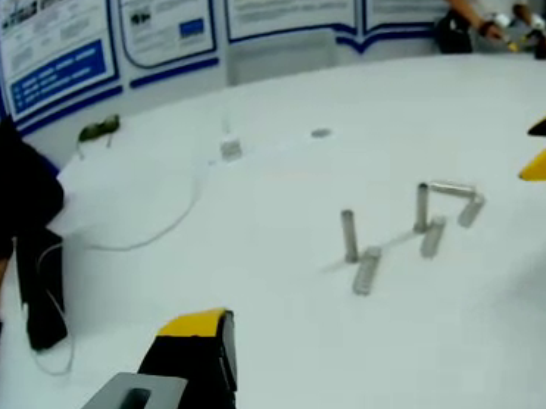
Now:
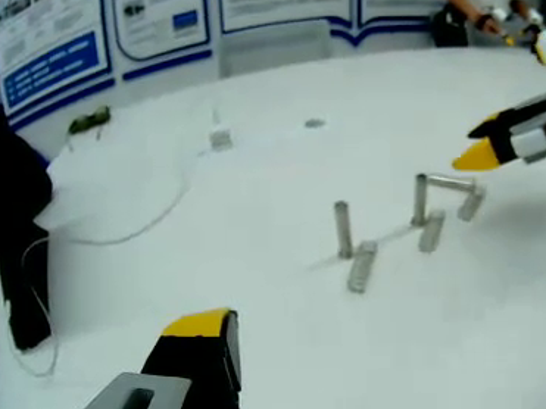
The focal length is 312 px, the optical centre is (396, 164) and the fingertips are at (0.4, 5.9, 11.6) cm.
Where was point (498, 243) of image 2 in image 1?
[498, 248]
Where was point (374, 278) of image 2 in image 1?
[378, 282]
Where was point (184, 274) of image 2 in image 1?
[196, 279]
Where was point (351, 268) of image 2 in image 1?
[356, 272]
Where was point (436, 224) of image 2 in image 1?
[437, 230]
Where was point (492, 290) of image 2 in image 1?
[493, 294]
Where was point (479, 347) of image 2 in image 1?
[478, 347]
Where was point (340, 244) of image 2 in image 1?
[346, 250]
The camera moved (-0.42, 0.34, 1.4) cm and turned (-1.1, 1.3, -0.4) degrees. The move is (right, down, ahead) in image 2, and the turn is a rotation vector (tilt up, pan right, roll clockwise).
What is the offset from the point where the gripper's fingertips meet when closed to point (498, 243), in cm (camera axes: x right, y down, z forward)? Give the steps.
Same point in image 1: (498, 248)
Lens distortion: too large to triangulate
Estimated depth: about 29.8 cm
Right of the camera: about 10.3 cm
Down from the camera: about 8.0 cm
From the fingertips = (right, down, depth) - fingertips = (10.3, 8.0, 29.8) - (0.4, 5.9, 11.6) = (9.9, 2.1, 18.2) cm
Between the fingers? no
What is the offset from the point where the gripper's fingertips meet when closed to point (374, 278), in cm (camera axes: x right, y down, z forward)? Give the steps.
Same point in image 1: (378, 282)
Lens distortion: small
Corrected for the turn = (378, 282) rotated by (1.1, -1.3, 0.4) degrees = (370, 275)
Disparity in x = 370 - 374 = -4 px, too small to triangulate
Estimated depth: about 26.0 cm
Right of the camera: about -2.0 cm
Down from the camera: about 10.0 cm
From the fingertips = (right, down, depth) - fingertips = (-2.0, 10.0, 26.0) - (0.4, 5.9, 11.6) = (-2.4, 4.1, 14.4) cm
Between the fingers? no
